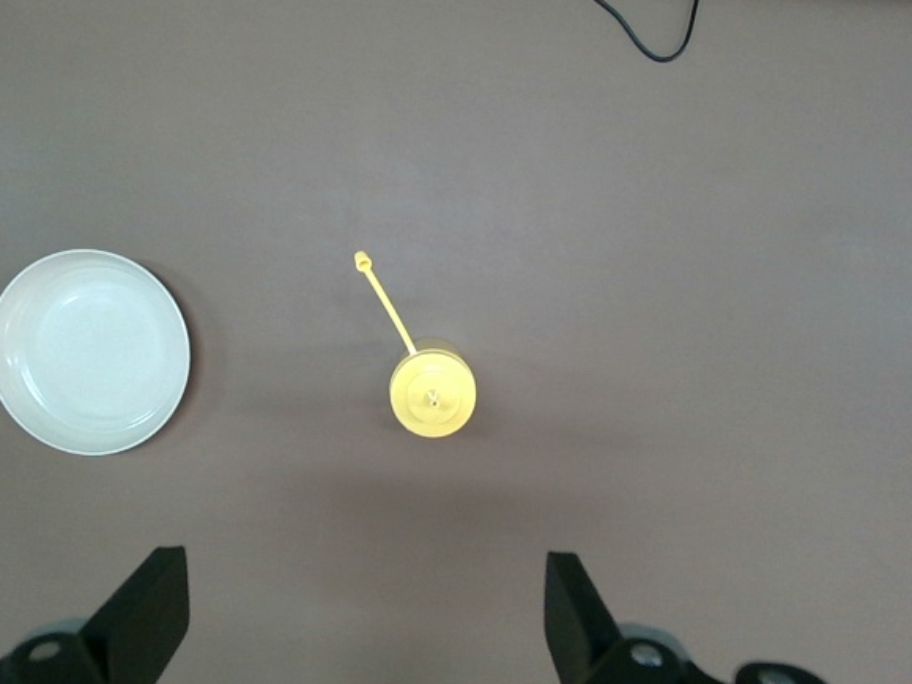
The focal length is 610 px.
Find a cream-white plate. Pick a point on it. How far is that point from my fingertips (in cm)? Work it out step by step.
Where the fingertips would meet: pixel (371, 566), depth: about 16.4 cm
Cream-white plate: pixel (87, 345), depth: about 59.9 cm
Forward = object depth - fingertip depth = 59.9 - 16.4 = 43.5 cm
Right of the fingertips: about -31.0 cm
Down from the fingertips: about -5.9 cm
Straight-line distance = sqrt(forward^2 + right^2 + down^2) = sqrt(43.5^2 + (-31.0)^2 + (-5.9)^2) = 53.7 cm
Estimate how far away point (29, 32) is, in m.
0.585
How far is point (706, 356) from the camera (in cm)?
59.3
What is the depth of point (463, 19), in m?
0.575
